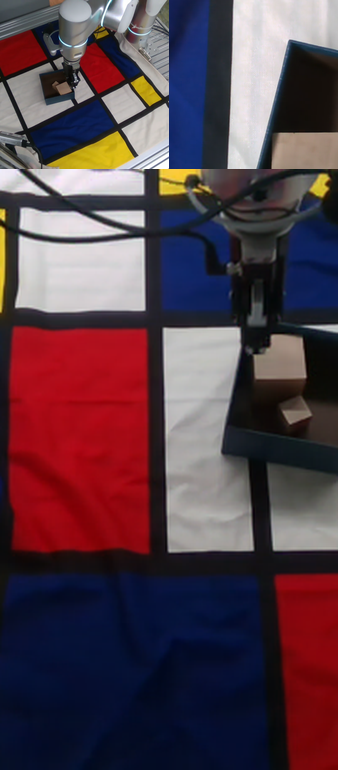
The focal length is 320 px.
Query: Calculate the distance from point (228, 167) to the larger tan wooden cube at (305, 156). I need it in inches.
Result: about 4.0 inches
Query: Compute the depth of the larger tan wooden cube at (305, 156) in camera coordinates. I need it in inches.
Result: about 10.3 inches
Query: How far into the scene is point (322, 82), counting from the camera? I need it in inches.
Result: about 12.9 inches
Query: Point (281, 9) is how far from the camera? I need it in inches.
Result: about 13.9 inches
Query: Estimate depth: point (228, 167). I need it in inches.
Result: about 13.1 inches
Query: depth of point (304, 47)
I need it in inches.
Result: about 10.9 inches
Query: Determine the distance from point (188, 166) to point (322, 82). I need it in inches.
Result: about 6.3 inches
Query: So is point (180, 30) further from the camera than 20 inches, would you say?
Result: nope
